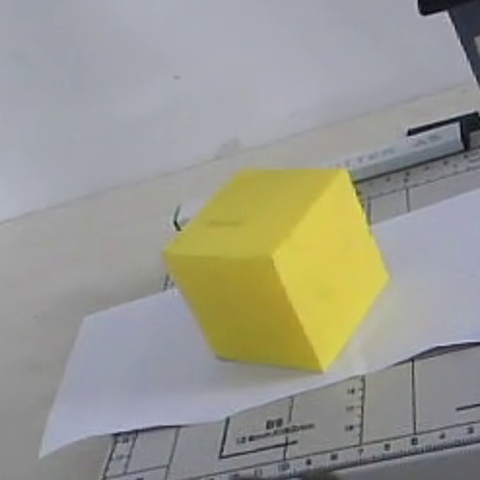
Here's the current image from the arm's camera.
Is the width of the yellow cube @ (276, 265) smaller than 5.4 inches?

Yes

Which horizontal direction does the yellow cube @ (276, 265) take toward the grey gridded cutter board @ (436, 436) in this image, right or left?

Right

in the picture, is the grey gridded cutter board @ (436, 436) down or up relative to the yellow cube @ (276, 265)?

Down

